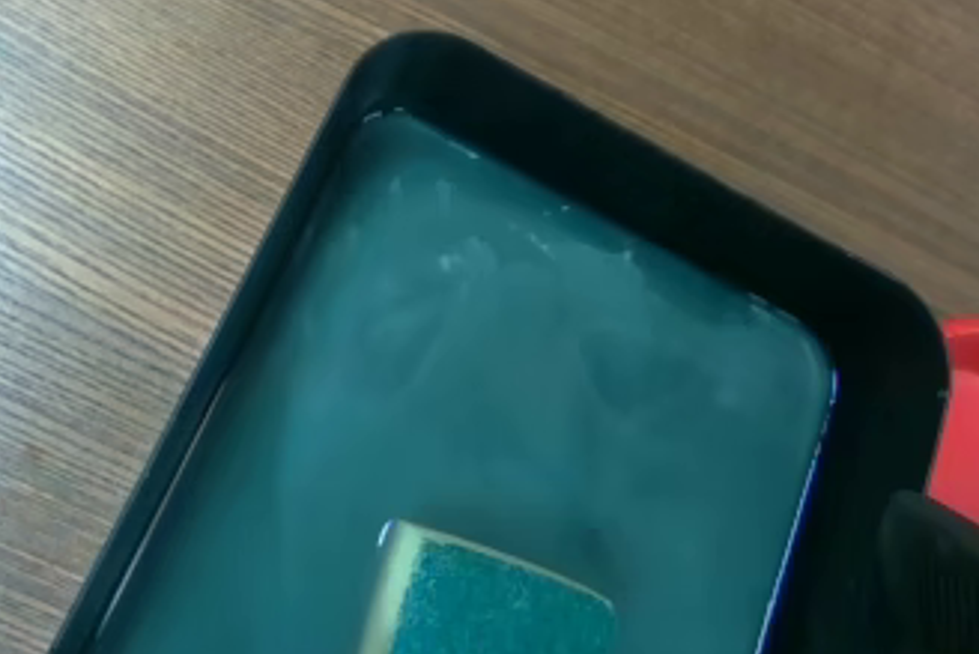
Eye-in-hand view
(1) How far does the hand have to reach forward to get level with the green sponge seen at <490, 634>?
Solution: 91mm more.
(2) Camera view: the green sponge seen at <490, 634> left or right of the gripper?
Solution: Right, as far as I can tell.
